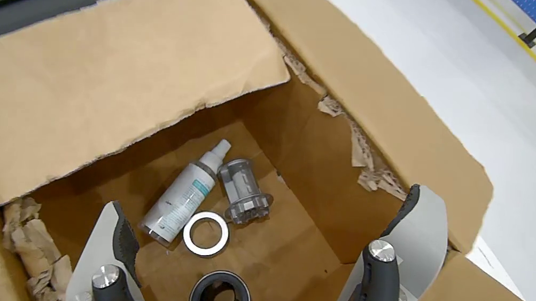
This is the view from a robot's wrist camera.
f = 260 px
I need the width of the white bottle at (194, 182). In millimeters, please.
38 mm wide.

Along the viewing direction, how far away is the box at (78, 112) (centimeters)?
It's about 16.5 cm away.

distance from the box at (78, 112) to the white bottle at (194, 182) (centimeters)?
Roughly 13.5 cm in a straight line.

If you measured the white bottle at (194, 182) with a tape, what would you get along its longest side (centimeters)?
It's about 13.6 cm long.

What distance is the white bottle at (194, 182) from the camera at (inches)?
Approximately 11.2 in.

